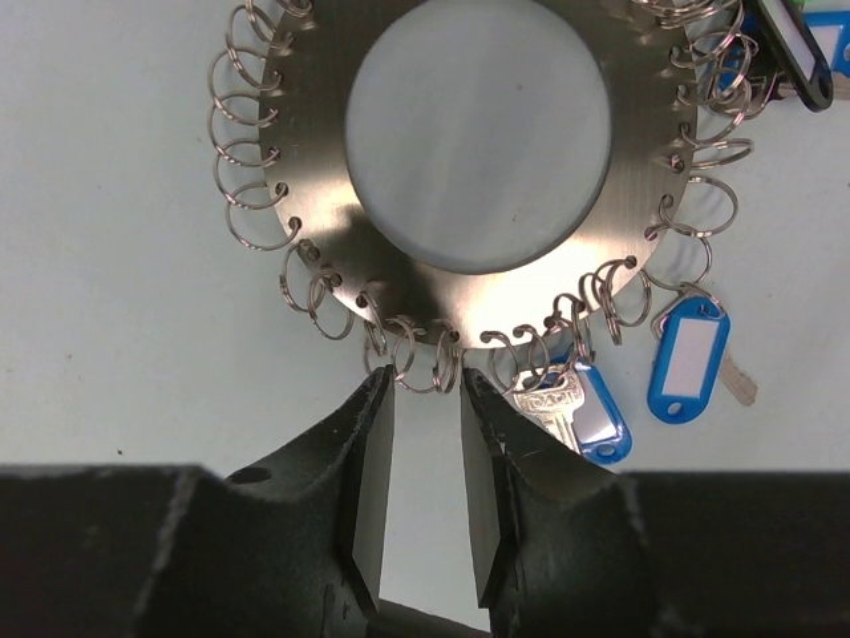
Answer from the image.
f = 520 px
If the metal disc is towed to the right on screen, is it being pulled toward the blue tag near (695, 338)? yes
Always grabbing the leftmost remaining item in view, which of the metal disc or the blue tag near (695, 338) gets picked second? the blue tag
